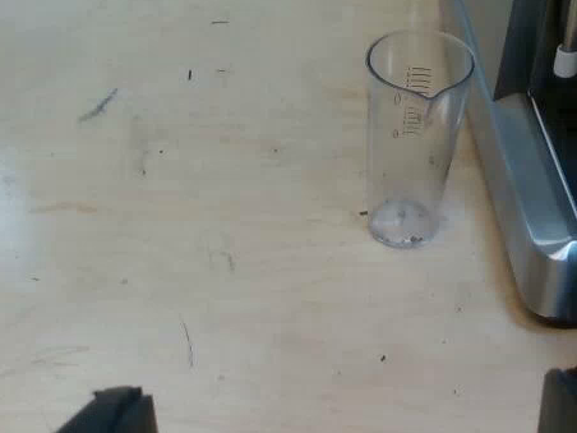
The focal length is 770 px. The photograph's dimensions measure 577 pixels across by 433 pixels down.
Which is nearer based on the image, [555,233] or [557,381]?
[557,381]

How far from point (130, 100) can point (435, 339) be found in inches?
10.96

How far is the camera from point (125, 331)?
408 millimetres

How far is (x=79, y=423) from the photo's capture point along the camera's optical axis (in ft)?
0.332

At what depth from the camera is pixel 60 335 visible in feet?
1.338

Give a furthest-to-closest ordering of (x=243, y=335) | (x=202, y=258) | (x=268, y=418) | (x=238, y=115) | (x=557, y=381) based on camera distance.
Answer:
(x=238, y=115), (x=202, y=258), (x=243, y=335), (x=268, y=418), (x=557, y=381)

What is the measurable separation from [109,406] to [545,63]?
1.252 ft

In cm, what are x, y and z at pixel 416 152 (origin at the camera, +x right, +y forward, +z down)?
(6.4, 38.6, -3.2)

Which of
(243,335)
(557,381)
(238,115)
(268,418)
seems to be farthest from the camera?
(238,115)

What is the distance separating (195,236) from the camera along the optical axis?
1.492 feet

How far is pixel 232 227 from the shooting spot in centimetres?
45.9

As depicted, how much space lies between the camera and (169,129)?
1.719ft

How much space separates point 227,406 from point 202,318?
5.6 cm

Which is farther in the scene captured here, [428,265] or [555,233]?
[428,265]

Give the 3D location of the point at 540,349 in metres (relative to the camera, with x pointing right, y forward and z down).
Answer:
(0.130, 0.390, 0.068)

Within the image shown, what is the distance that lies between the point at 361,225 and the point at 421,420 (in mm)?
133

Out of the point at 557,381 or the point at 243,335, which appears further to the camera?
the point at 243,335

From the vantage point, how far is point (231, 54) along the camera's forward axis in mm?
584

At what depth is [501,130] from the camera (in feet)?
1.430

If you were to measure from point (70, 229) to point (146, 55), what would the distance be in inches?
6.96

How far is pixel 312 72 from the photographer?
566 millimetres

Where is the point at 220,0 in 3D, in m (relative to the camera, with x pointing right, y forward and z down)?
(-0.054, 0.636, -0.172)

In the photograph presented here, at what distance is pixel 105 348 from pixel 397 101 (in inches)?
7.59
